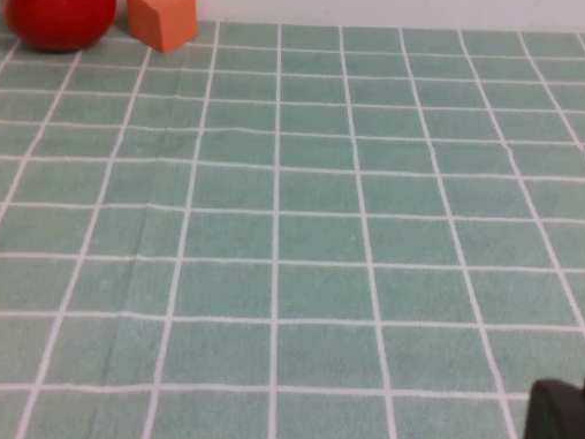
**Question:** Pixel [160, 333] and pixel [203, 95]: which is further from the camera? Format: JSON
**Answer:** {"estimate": "pixel [203, 95]"}

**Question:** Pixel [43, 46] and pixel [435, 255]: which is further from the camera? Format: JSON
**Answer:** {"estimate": "pixel [43, 46]"}

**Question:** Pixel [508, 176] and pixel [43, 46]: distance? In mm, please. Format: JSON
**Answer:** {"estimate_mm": 335}

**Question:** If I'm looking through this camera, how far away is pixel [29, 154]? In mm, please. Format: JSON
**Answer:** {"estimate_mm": 419}

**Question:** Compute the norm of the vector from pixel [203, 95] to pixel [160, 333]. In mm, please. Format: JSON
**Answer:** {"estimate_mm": 222}

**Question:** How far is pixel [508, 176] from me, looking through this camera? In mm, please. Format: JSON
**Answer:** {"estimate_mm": 430}

